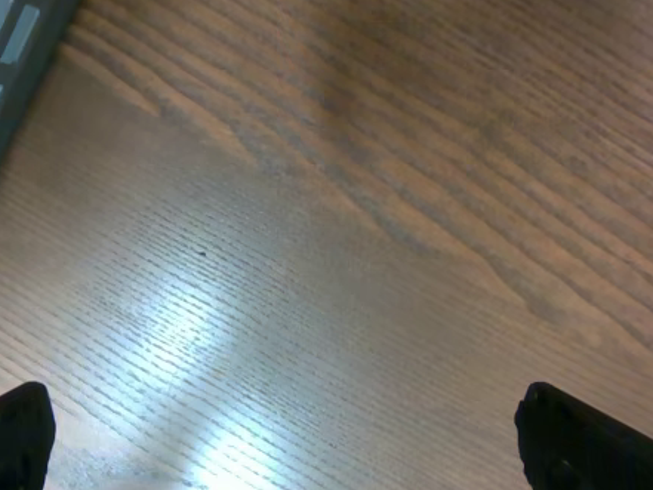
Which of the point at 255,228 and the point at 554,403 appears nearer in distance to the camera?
the point at 554,403

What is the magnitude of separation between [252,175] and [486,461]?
0.681ft

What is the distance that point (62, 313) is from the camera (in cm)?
26.0

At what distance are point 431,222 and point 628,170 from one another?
4.00 inches

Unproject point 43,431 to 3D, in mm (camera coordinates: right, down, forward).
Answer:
(-55, 36, 88)

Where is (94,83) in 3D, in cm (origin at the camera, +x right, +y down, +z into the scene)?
(-12.2, -8.5, 24.1)

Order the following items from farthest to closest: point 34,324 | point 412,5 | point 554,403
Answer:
point 34,324
point 412,5
point 554,403

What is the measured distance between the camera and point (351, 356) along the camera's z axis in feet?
0.883

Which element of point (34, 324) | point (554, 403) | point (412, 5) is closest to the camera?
point (554, 403)

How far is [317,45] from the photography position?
242mm

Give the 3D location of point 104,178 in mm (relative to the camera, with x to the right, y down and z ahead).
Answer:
(-120, -36, 249)

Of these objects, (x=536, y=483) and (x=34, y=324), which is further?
(x=34, y=324)

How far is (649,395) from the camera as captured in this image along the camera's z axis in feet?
0.912

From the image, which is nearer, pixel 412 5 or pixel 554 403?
pixel 554 403

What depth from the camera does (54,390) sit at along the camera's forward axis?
0.268 metres

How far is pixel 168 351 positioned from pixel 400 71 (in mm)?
196

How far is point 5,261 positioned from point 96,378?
0.278ft

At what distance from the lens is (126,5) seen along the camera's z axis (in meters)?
0.235

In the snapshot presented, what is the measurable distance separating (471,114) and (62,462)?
1.003 feet

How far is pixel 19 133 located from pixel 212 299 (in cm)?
13.7

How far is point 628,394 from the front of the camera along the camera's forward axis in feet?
0.910

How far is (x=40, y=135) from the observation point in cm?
24.4

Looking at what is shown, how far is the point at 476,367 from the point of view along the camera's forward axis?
272 mm
